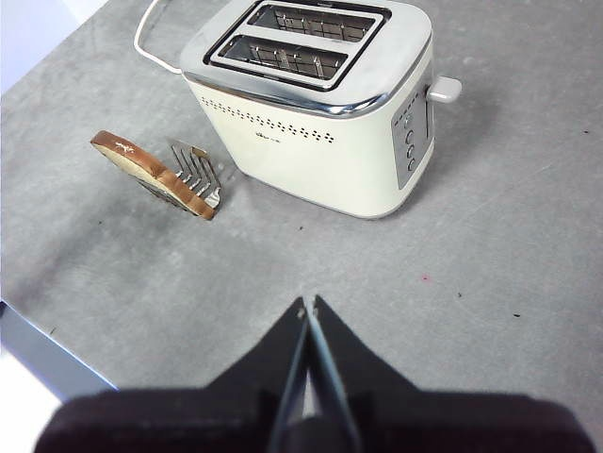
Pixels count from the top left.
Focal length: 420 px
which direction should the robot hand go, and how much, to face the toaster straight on 7 mm right and 45 mm up, then it's aligned.
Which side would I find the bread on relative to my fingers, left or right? It's left for the bread.
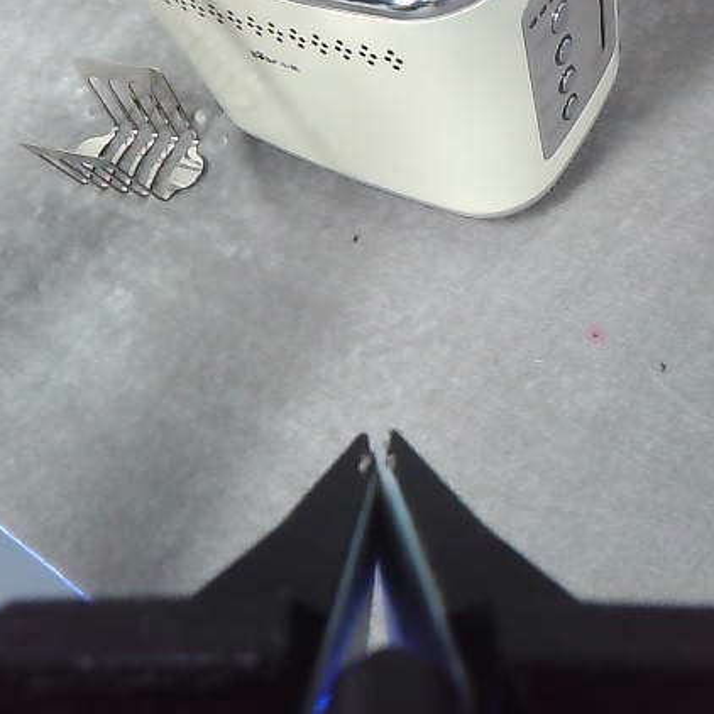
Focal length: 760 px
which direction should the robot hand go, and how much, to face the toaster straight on 17 mm right and 58 mm up, then it's aligned.
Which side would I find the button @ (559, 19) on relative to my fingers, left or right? It's right for the button @ (559, 19).
